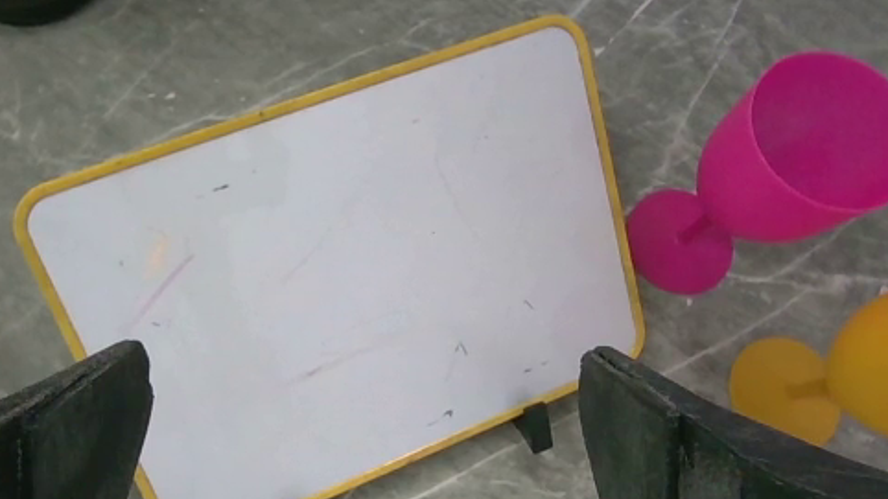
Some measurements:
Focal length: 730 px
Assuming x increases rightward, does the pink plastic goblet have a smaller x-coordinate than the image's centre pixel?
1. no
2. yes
1

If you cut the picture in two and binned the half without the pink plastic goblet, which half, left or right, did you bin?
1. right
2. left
2

